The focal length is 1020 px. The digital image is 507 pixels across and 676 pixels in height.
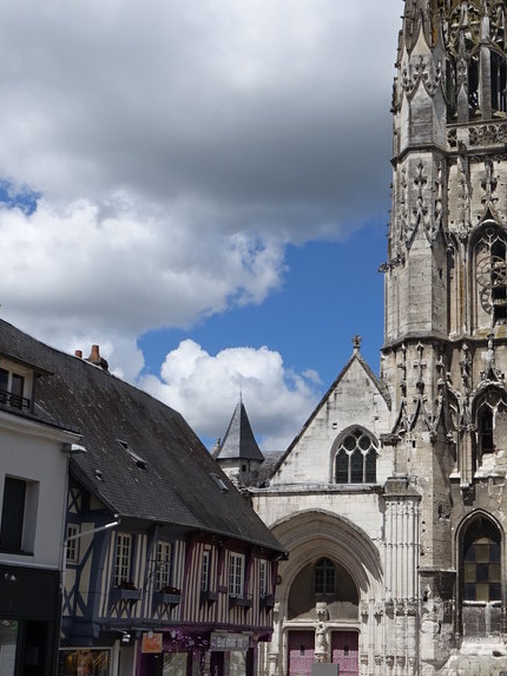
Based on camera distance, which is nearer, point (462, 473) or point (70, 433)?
point (70, 433)

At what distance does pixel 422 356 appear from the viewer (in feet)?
111

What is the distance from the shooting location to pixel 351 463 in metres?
34.7

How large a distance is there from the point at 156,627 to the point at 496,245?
20543 mm

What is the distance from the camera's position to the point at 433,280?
34545 millimetres

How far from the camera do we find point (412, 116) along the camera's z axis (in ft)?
121

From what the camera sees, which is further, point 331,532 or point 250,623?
point 331,532

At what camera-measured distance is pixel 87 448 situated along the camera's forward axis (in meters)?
20.8

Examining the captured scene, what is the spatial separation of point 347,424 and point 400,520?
14.4 ft

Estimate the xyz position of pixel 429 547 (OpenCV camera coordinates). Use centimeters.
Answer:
(559, 666, 3186)

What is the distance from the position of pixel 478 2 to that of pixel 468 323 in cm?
1384

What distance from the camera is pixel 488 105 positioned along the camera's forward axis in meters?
38.1

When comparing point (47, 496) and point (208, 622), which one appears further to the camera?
point (208, 622)

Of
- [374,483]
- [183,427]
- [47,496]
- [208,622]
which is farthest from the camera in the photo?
[374,483]

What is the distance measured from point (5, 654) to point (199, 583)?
658cm

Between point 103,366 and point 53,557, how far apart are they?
8737mm

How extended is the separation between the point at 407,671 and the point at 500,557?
480 centimetres

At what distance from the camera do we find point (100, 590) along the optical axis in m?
19.4

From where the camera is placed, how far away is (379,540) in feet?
107

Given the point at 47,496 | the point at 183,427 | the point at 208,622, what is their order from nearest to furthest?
the point at 47,496 < the point at 208,622 < the point at 183,427

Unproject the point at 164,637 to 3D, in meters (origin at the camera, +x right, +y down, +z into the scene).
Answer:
(-1.83, 6.22, 21.31)

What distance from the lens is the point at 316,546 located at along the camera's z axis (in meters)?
33.8

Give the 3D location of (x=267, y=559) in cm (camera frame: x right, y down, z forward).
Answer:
(38, 601, 2761)
